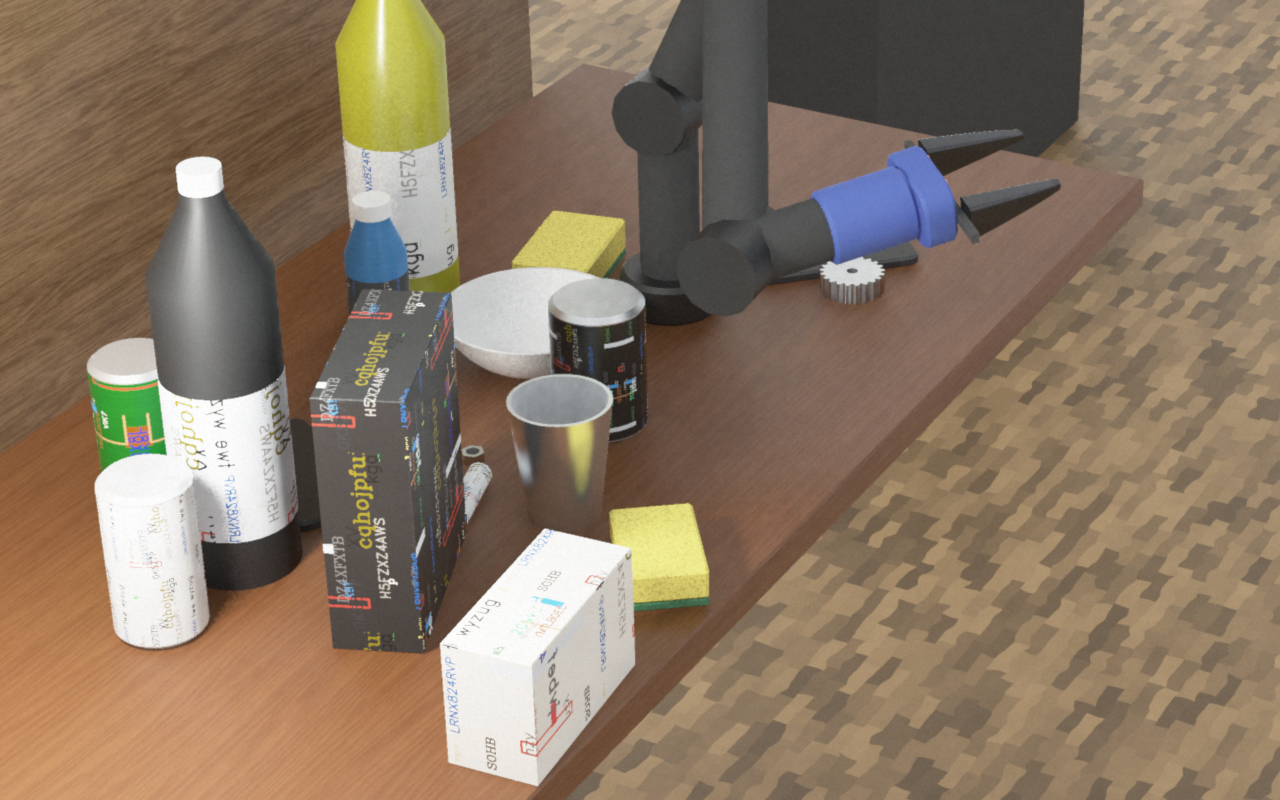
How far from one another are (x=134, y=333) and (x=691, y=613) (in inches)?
26.57

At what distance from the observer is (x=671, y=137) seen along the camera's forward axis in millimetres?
2297

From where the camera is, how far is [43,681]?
1958 mm

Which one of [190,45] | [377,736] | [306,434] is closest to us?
[377,736]

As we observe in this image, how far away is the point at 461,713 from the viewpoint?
1.840 meters

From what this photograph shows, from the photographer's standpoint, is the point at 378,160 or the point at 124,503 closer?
the point at 124,503

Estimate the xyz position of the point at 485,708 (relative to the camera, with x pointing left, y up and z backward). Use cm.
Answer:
(9.8, -19.6, -182.9)

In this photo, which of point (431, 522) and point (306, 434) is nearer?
point (431, 522)

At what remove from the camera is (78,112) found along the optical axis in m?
2.322

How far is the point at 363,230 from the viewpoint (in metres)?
2.257

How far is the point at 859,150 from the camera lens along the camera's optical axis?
2.676 metres

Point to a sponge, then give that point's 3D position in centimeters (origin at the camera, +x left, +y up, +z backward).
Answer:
(575, 244), at (5.5, 13.2, -244.3)

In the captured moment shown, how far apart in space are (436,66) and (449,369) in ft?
1.262

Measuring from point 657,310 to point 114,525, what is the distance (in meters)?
0.590

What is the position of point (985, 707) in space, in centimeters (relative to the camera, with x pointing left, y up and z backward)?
(-42.1, -37.5, -351.3)

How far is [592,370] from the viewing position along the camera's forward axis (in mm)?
2180

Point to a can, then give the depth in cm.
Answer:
[603,345], 217.0 cm

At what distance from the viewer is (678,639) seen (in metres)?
1.983

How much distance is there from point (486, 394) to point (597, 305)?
15.7 cm
